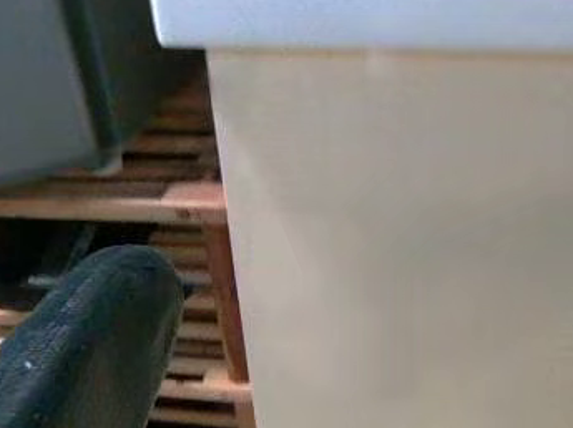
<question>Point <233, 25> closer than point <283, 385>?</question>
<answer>Yes</answer>
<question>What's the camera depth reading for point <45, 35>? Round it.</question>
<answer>45 centimetres</answer>
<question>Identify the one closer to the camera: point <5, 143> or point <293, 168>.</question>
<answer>Point <293, 168></answer>
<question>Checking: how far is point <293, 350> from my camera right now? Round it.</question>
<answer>49 centimetres</answer>
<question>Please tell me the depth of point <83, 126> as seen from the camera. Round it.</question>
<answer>48 centimetres</answer>
